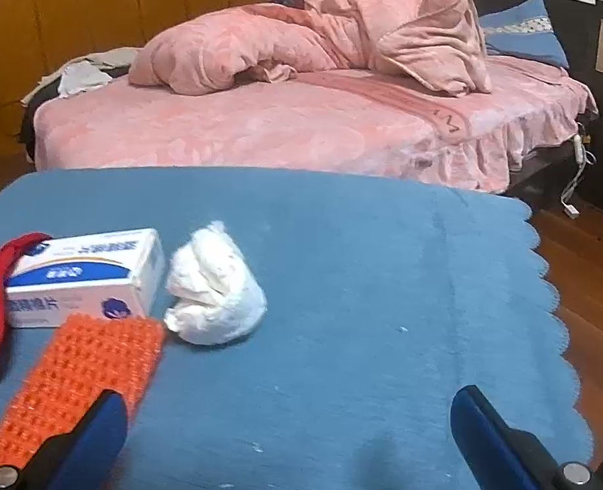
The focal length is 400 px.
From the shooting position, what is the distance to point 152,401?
0.171m

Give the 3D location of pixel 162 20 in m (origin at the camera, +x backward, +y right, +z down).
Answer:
(-2.658, -1.056, -1.768)

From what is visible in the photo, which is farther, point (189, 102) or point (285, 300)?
point (189, 102)

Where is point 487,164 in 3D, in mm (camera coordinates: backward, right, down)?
(-877, 443, -198)

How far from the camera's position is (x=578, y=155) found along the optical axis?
1.224 m

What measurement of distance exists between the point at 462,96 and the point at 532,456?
0.999 metres

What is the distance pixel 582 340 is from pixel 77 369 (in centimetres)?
107.0

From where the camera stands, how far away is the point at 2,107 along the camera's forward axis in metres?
2.147

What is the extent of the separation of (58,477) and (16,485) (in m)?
0.011

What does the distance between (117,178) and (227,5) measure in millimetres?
3236

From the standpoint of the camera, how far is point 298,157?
57.8cm

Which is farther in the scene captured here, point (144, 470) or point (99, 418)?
point (144, 470)

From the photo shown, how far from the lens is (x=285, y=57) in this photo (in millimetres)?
991

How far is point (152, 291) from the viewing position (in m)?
0.227

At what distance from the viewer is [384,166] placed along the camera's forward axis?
2.189ft

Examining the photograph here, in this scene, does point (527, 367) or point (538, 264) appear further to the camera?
point (538, 264)

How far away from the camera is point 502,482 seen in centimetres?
7.3

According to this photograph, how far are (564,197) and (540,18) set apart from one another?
0.849 meters

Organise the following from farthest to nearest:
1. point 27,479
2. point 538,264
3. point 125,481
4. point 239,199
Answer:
point 239,199 > point 538,264 > point 125,481 > point 27,479

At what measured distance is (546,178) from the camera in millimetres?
1189

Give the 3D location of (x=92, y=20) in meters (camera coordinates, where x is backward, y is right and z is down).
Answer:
(-2.299, -1.481, -1.663)

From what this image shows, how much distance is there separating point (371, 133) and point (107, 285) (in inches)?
21.94

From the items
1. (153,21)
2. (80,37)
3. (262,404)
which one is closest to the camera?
(262,404)
